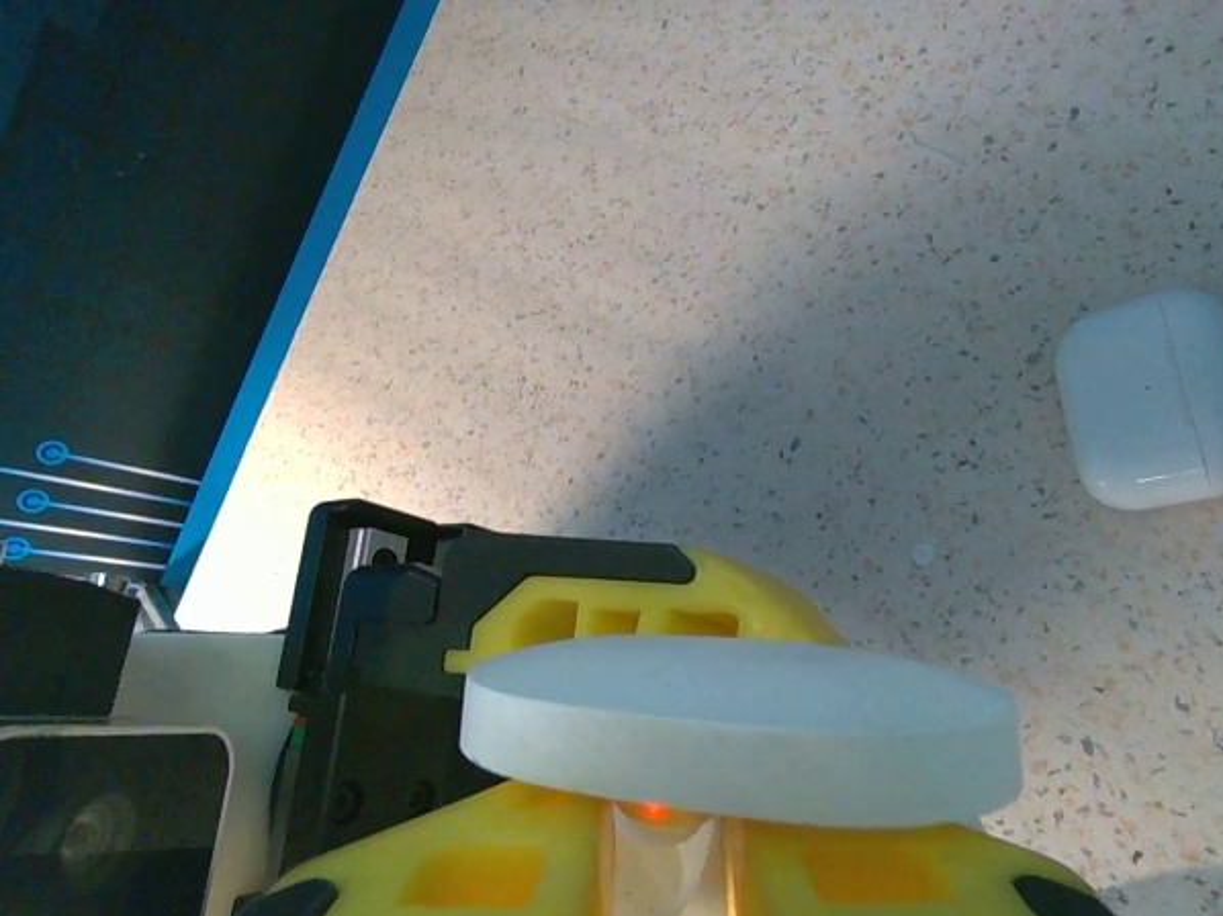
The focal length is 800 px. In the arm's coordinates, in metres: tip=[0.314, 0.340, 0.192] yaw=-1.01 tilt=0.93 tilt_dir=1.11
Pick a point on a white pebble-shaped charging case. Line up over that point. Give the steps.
White pebble-shaped charging case: pixel (1156, 389)
Spot straight below the gripper: (1022, 760)
Gap right in the image: about 0.052 m
Gap up in the image: about 0.095 m
Image right, in the arm's axes = (cos(yaw), sin(yaw)) = (cos(-1.01), sin(-1.01)) = (0.532, -0.847)
Image up, in the arm's axes = (-sin(yaw), cos(yaw)) = (0.847, 0.532)
Move = gap right * image right + gap up * image up = 0.052 * (0.532, -0.847) + 0.095 * (0.847, 0.532) = (0.108, 0.006) m
New position = tip + move = (0.314, 0.340) + (0.108, 0.006) = (0.422, 0.346) m
Length of the move = sqrt(0.108^2 + 0.006^2) = 0.108 m
Lined up to begin with (within 0.02 m)? 0.108 >= 0.02, so no
